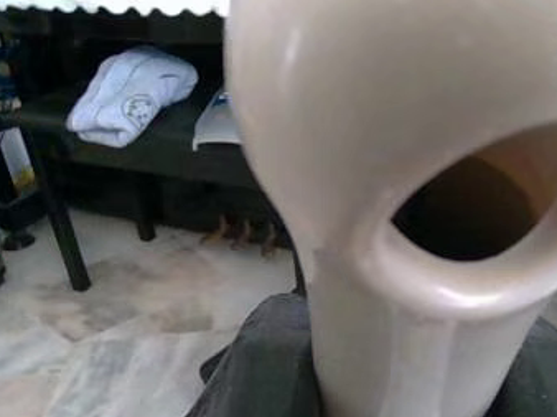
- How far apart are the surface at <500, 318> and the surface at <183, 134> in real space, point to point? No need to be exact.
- 47 inches
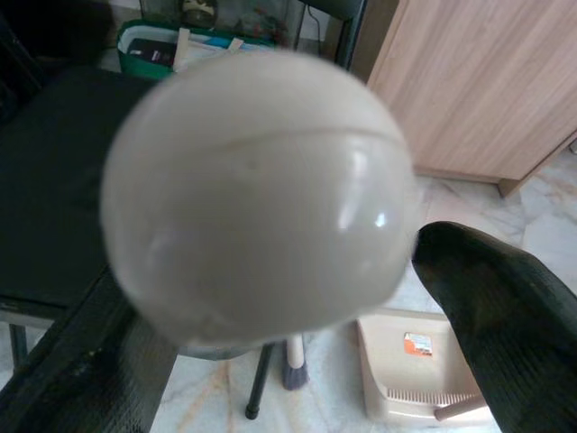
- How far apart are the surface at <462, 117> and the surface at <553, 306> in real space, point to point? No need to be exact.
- 37 inches
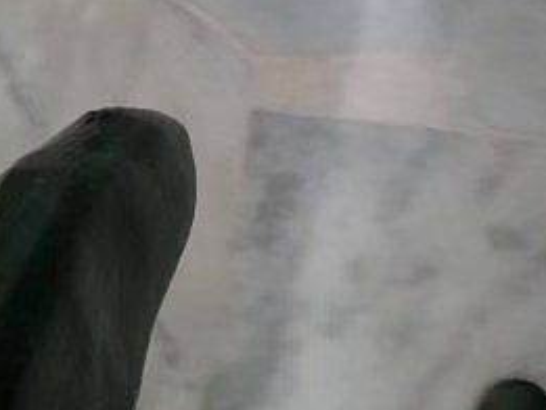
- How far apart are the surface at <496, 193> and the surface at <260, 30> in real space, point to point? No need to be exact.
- 10 inches
